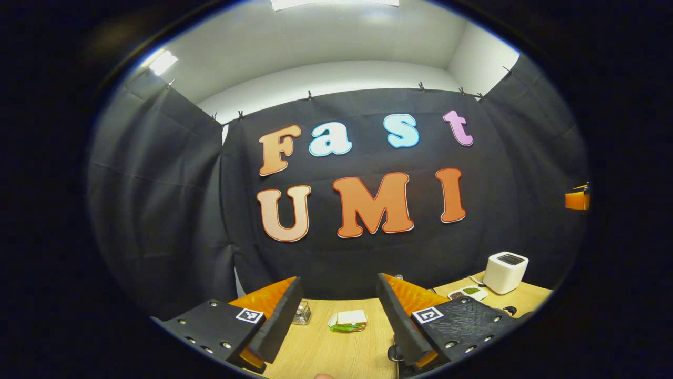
Prompt: From the point at (x=448, y=198), how far is the point at (x=262, y=89)?
[A] 315.4 cm [B] 538.2 cm [C] 184.8 cm [D] 108.3 cm
Response: C

Prompt: From the point at (x=441, y=136), how far is the point at (x=284, y=258)?
[A] 55.2 cm [B] 13.0 cm [C] 113.8 cm [D] 26.8 cm
Response: C

Prompt: From the point at (x=233, y=231), how far is the point at (x=403, y=204)?
[A] 261.4 cm [B] 96.1 cm [C] 58.3 cm [D] 158.5 cm
Response: B

